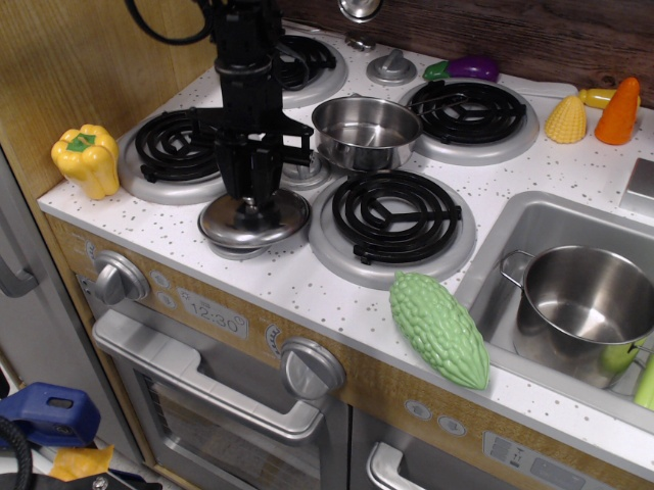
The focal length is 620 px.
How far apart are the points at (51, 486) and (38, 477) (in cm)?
0.8
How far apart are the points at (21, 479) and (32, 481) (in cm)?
0.5
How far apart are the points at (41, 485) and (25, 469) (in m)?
0.01
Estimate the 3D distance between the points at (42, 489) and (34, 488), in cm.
0.4
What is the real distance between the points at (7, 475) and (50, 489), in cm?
2.1
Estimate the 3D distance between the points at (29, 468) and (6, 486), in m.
0.01
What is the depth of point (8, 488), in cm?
25.2
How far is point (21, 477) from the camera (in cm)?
25.6
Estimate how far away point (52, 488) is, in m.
0.25
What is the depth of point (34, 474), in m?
0.26
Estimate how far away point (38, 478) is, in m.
0.26
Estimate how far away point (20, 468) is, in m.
0.26
